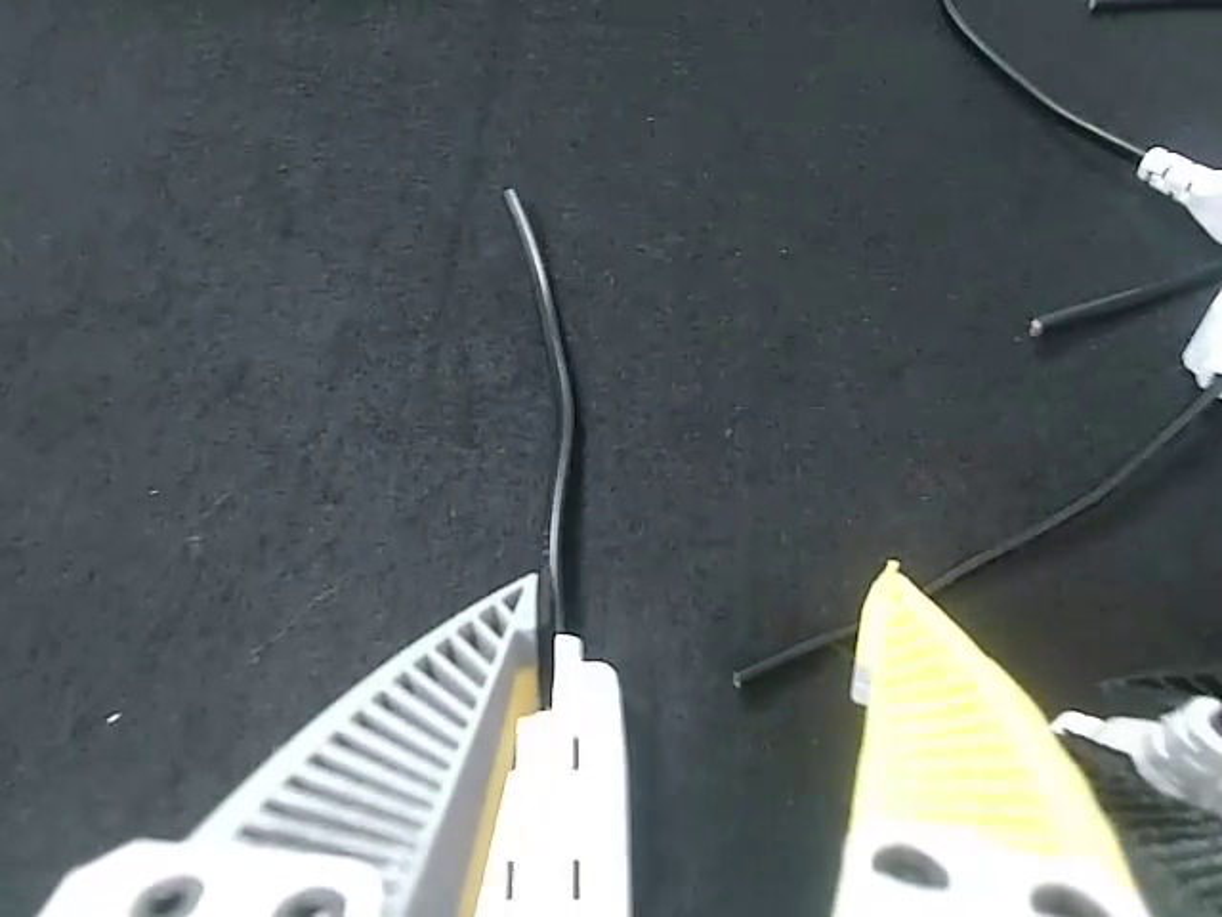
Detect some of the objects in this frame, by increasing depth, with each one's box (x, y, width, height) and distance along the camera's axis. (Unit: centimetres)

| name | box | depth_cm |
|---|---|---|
| white cable connector | [475, 634, 157, 283] | 15.1 |
| white cable connector | [1182, 292, 40, 98] | 20.2 |
| white cable connector | [1138, 147, 84, 98] | 22.0 |
| black cable | [1029, 260, 193, 78] | 22.3 |
| black cable | [939, 0, 207, 164] | 24.3 |

